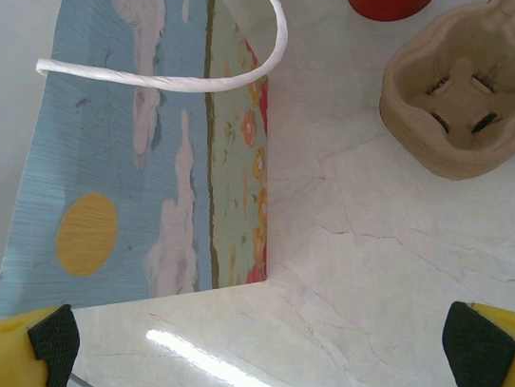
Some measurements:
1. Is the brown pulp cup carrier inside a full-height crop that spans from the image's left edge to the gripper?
No
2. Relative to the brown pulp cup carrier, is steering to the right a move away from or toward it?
Toward
